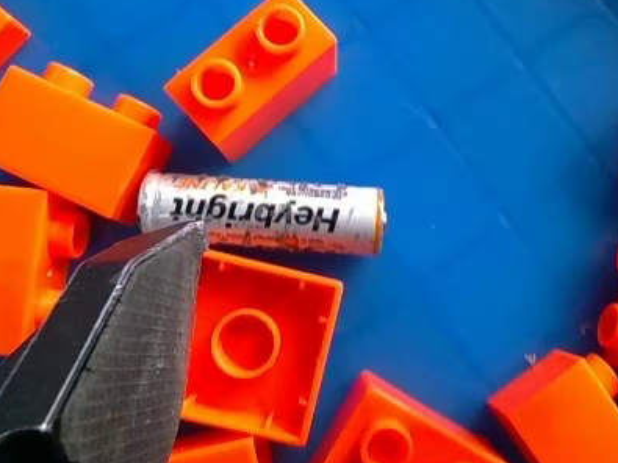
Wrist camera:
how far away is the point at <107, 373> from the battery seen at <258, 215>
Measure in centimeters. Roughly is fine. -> 5 centimeters
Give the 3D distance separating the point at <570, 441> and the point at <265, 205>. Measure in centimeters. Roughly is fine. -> 7 centimeters
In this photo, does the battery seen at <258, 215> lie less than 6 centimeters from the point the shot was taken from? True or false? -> false
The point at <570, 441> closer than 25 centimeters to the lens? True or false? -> true
